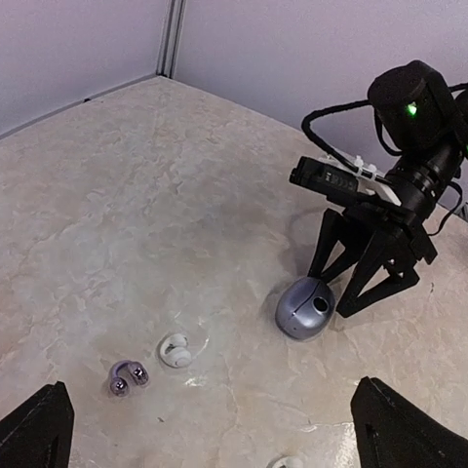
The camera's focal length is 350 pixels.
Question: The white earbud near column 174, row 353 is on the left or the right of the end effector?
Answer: left

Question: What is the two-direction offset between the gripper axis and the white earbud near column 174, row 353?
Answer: 2.5 cm left / 10.1 cm down

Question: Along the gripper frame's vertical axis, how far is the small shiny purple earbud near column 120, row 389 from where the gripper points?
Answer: 10.9 cm down

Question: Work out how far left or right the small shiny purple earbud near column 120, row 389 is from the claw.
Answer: 6.2 cm left

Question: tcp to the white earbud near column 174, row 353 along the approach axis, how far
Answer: approx. 12.0 cm

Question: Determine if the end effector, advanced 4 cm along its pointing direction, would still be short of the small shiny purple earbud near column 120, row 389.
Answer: yes

